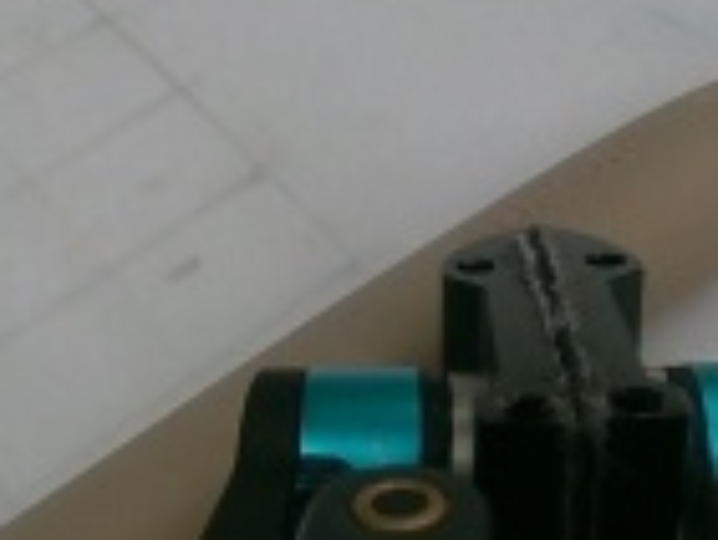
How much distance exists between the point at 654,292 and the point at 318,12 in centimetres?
7.6

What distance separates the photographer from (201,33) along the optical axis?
0.531 feet

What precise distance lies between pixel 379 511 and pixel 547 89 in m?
0.097

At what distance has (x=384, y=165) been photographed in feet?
0.474

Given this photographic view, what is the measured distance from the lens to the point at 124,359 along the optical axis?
131 mm

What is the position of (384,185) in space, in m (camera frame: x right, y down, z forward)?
(0.003, -0.011, 0.142)

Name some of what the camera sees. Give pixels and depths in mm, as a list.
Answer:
- handle (134, 486): 99 mm

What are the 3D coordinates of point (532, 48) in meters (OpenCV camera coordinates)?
(0.024, -0.031, 0.154)

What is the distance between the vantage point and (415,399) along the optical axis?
0.076 meters

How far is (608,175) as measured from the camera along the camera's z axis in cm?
11.0

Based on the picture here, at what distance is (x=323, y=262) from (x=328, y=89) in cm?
2.9

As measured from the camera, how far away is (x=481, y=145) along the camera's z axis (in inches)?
5.70

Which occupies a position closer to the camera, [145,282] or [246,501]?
[246,501]

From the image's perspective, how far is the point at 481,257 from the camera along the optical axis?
3.52 inches

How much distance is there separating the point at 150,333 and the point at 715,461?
0.077 metres

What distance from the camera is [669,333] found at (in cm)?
12.1

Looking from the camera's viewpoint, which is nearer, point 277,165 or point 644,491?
point 644,491

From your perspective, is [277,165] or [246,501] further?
[277,165]
